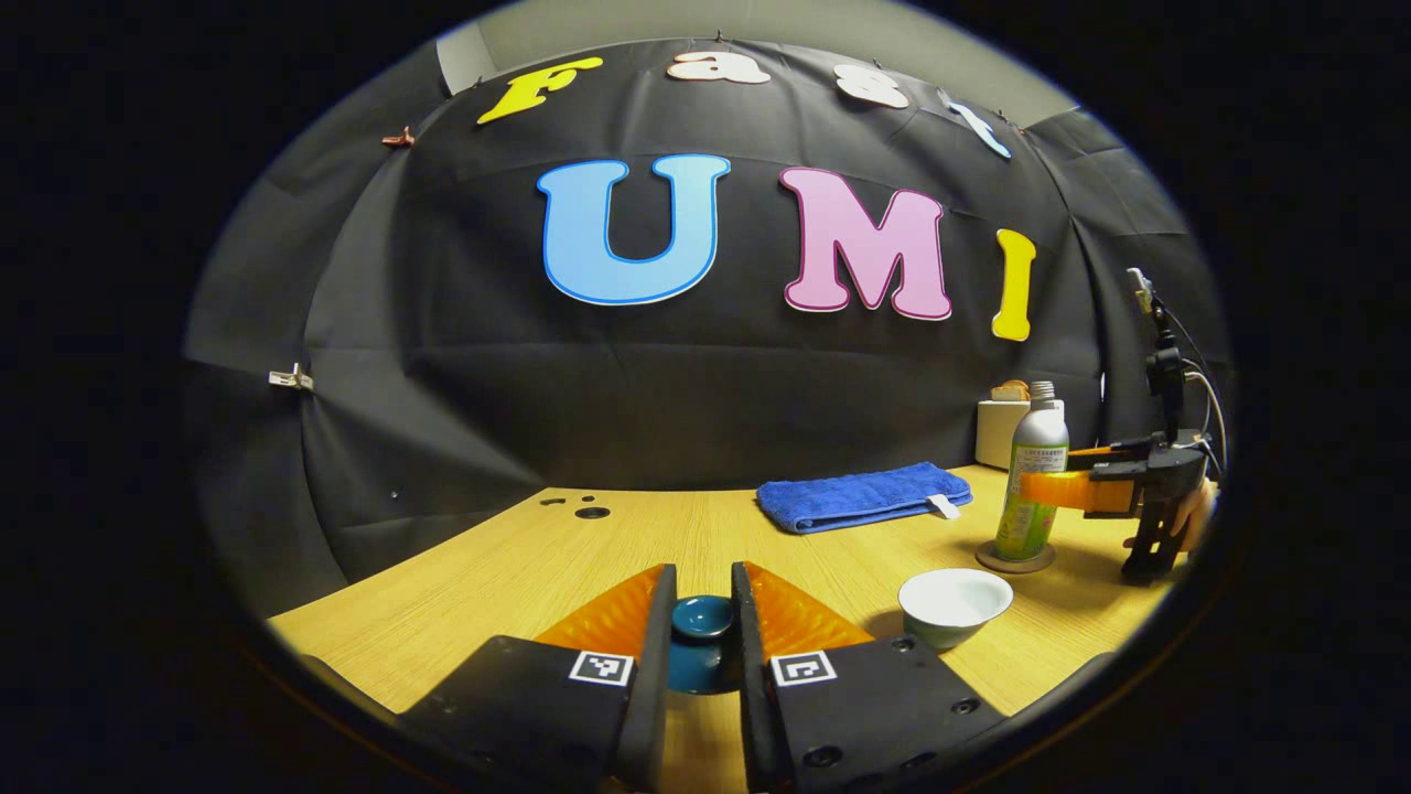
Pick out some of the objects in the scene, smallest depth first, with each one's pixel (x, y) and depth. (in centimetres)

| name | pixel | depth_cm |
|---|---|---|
| blue towel | [852, 500] | 48.4 |
| blue letter U | [580, 261] | 51.0 |
| pink letter M | [832, 220] | 52.1 |
| white box | [997, 422] | 59.0 |

